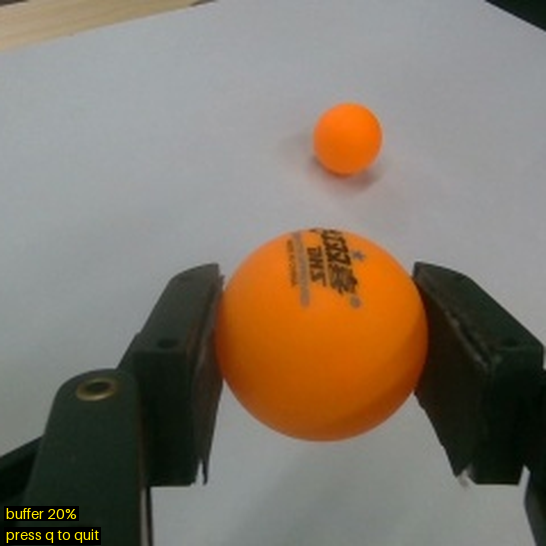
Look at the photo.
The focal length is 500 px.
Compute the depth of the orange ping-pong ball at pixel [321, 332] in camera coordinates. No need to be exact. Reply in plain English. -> The depth is 67 mm.
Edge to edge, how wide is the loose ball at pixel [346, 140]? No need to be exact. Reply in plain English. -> Maybe 38 mm.
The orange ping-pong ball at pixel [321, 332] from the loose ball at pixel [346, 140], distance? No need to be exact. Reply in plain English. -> The distance is about 224 mm.
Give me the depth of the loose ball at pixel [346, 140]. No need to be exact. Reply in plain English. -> About 273 mm from the camera.
